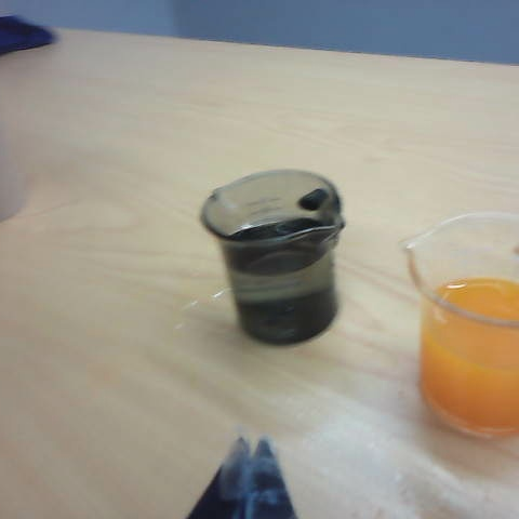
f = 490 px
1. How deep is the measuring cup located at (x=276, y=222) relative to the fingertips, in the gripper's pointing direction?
148 mm
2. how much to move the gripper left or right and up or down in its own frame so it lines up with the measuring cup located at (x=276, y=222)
6 mm left, then 27 mm down
